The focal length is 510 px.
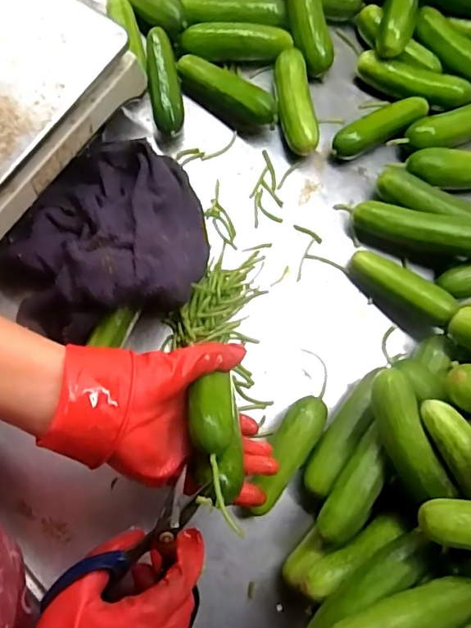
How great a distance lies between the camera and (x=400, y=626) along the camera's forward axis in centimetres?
32.1

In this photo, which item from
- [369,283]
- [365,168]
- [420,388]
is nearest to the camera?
[420,388]

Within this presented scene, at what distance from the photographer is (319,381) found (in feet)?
1.585

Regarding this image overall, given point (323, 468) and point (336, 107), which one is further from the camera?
point (336, 107)

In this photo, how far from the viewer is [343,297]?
0.518 metres

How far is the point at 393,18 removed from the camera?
0.558 meters

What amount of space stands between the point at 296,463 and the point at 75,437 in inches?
8.16

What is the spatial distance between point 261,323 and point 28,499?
0.265 metres

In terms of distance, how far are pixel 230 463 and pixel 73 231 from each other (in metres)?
0.255

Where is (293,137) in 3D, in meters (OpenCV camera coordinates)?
(0.052, -0.172, 0.537)

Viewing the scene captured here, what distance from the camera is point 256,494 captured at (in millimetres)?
362

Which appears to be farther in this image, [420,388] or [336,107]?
[336,107]

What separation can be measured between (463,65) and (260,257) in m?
0.306

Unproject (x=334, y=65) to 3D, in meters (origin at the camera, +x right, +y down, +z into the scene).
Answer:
(0.102, -0.269, 0.610)

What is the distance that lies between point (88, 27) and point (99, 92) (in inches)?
1.89

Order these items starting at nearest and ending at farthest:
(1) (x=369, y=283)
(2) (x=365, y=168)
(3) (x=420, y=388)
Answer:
(3) (x=420, y=388) → (1) (x=369, y=283) → (2) (x=365, y=168)

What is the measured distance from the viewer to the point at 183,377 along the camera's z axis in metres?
0.334

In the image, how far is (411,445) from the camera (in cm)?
39.6

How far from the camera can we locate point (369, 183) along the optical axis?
1.850 feet

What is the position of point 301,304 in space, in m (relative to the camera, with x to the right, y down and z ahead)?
(0.058, -0.006, 0.510)

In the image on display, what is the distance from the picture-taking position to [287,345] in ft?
1.622

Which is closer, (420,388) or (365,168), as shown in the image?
(420,388)

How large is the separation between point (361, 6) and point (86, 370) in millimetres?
525
